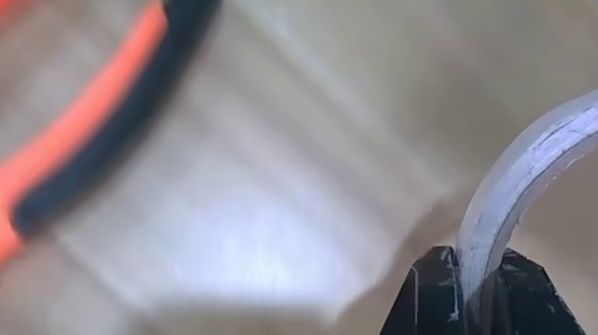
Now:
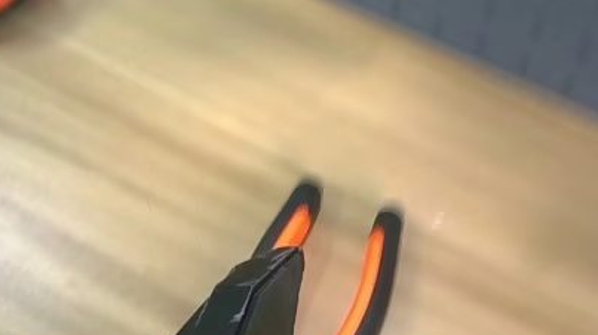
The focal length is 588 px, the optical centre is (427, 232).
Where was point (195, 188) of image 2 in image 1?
out of view
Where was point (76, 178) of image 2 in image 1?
out of view
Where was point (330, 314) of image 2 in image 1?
[59, 108]
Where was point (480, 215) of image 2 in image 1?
[351, 34]
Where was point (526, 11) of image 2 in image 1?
out of view
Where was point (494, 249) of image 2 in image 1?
[354, 91]
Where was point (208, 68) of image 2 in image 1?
out of view
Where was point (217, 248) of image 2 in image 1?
out of view
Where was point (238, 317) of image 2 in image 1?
on the gripper
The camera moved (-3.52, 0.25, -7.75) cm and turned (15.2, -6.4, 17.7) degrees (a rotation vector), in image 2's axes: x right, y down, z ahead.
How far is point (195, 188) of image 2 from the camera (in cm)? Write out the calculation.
In image 1: out of view, so can't triangulate
Depth by eye ≈ 25.1 cm
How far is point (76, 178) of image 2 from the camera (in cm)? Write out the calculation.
In image 1: out of view, so can't triangulate
Depth by eye ≈ 24.7 cm
